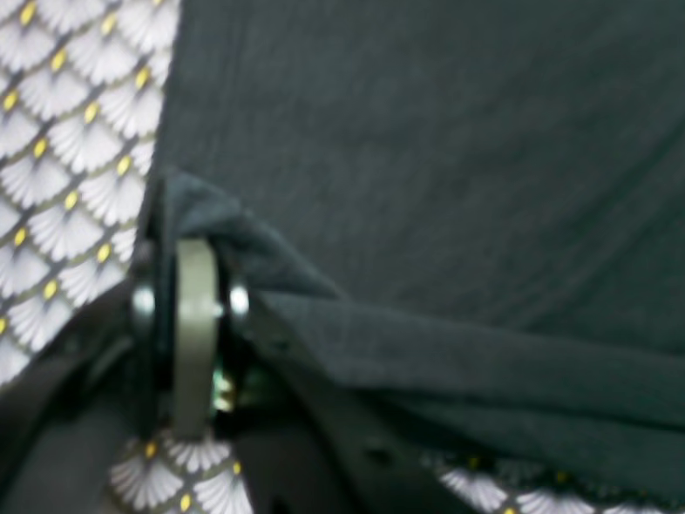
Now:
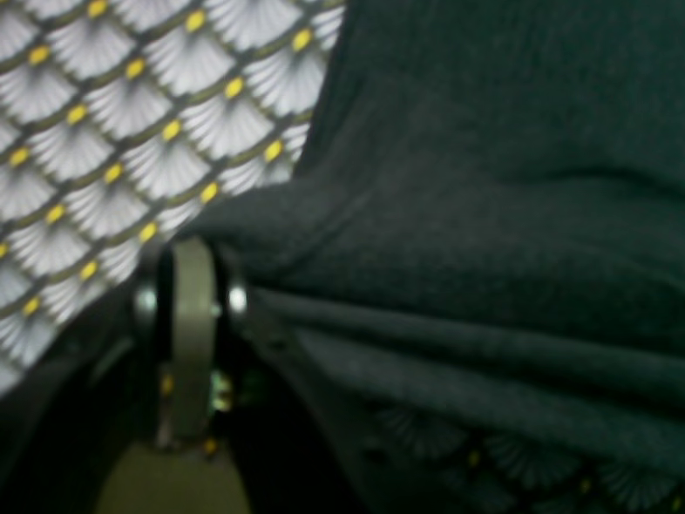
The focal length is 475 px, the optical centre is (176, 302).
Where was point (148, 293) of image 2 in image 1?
on the gripper
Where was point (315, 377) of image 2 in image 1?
on the gripper
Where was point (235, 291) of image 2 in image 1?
on the gripper
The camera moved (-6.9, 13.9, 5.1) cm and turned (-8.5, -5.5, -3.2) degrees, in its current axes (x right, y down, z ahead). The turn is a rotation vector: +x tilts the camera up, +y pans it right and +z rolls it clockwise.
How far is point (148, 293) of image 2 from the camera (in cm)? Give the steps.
In image 1: it moves with the camera, so can't triangulate
Depth by eye ~ 9.9 cm
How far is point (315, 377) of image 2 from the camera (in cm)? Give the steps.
In image 1: it moves with the camera, so can't triangulate
Depth by eye ~ 7.8 cm
